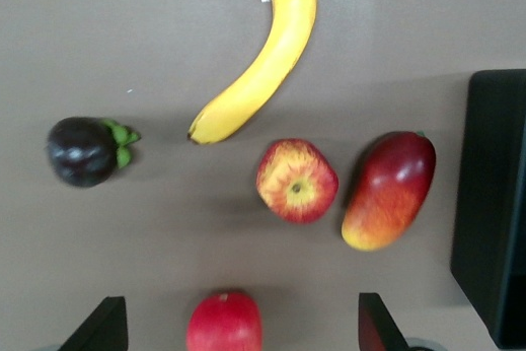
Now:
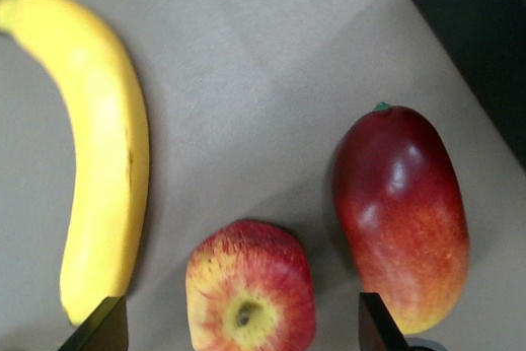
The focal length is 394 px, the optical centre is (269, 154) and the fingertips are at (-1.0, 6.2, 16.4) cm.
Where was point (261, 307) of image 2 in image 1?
[307, 190]
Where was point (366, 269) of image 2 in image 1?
[358, 203]
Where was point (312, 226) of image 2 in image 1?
[338, 168]
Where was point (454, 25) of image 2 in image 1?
[478, 117]
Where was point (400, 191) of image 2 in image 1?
[402, 178]
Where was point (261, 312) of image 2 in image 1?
[305, 192]
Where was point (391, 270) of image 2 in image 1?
[373, 211]
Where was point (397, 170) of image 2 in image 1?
[406, 168]
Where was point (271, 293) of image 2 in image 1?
[318, 186]
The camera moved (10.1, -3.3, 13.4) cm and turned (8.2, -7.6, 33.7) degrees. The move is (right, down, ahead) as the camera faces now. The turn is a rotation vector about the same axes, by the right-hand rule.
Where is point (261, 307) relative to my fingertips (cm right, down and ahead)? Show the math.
Match in image 1: (307, 190)
Lens distortion: small
Corrected for the turn = (307, 190) rotated by (-8.2, 7.6, -33.7) degrees = (390, 202)
Shift in x = 390 - 261 = 129 px
Pixels from centre = 390 - 269 = 121 px
Depth = (focal length * move right - pixels from centre * move ahead) / shift = (394 * 10.1 - 121 * 13.4) / 129 = (3979.4 - 1621.4) / 129 = 2358 / 129 = 18.3 cm
Right of the camera = (x - centre x) * depth / focal length = (261 - 269) * 18.3 / 394 = -0.4 cm
Down from the camera = (y - centre y) * depth / focal length = (307 - 154) * 18.3 / 394 = 7.1 cm
From the fingertips = (right, down, depth) - fingertips = (-0.4, 7.1, 18.3) - (-1.0, 6.2, 16.4) = (0.6, 0.9, 1.9) cm
Between the fingers? no
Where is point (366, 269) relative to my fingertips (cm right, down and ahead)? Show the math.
Match in image 1: (358, 203)
Lens distortion: small
Corrected for the turn = (358, 203) rotated by (-8.2, 7.6, -33.7) degrees = (444, 184)
Shift in y = 184 - 269 = -85 px
Pixels from centre = 184 - 154 = 30 px
Depth = (focal length * move down - pixels from centre * move ahead) / shift = (394 * (-3.3) - 30 * 13.4) / (-85) = (-1300.2 - 402) / (-85) = -1702.2 / (-85) = 20.0 cm
Right of the camera = (x - centre x) * depth / focal length = (366 - 269) * 20.0 / 394 = 4.9 cm
Down from the camera = (y - centre y) * depth / focal length = (269 - 154) * 20.0 / 394 = 5.8 cm
From the fingertips = (right, down, depth) - fingertips = (4.9, 5.8, 20.0) - (-1.0, 6.2, 16.4) = (5.9, -0.4, 3.6) cm
Between the fingers? no
